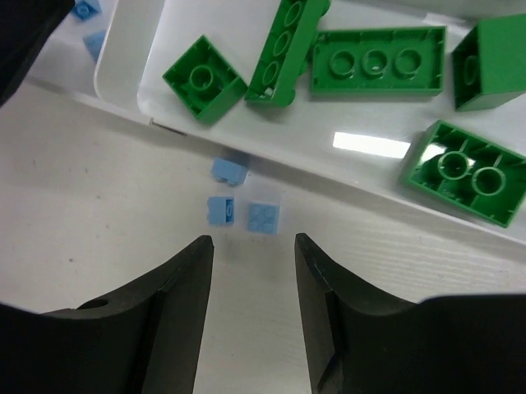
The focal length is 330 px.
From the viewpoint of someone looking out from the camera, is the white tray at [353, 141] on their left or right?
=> Right.
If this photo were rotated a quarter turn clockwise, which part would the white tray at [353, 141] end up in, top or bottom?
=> Bottom.
